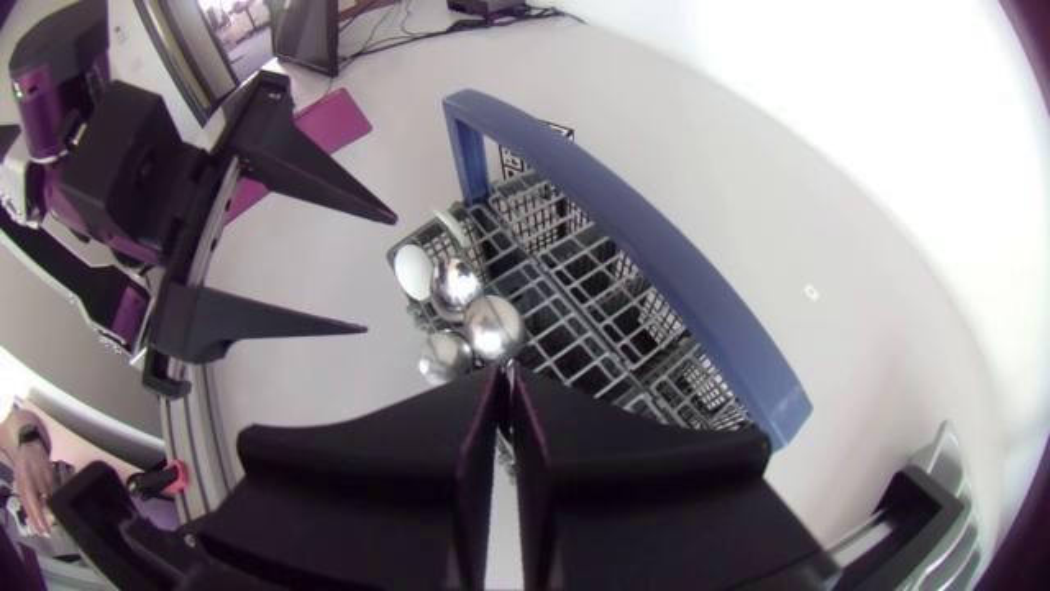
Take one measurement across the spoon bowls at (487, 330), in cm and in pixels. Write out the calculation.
Real size ≈ 2.8 cm
Edges: (470, 341), (519, 312)
Apparent size = sqrt((519 - 470)^2 + (341 - 312)^2) = 57 px
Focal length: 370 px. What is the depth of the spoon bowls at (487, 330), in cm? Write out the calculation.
Depth = focal length * real size / apparent size = 370 * 2.8 / 57 = 18.2 cm
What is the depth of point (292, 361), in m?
0.332
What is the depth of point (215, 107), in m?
2.718
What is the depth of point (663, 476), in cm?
4.1
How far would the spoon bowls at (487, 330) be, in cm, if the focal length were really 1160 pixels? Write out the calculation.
Depth = focal length * real size / apparent size = 1160 * 2.8 / 57 = 57.0 cm
